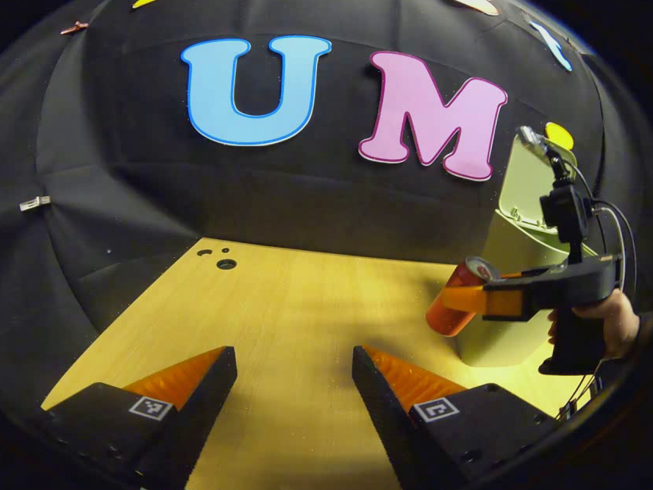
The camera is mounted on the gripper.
Q1. Tell me how far into the scene point (102, 269) sits, measured from the camera. Measure in cm.
A1. roughly 52.1 cm

Q2. Which is more close to camera, point (440, 250) or point (332, 80)?
A2. point (332, 80)

Q3. Need the closer of point (184, 398) and point (94, 122) to the camera.
A3. point (184, 398)

Q4. How far from the camera would you say point (232, 127) is? Measure in cm.
A4. roughly 46.4 cm

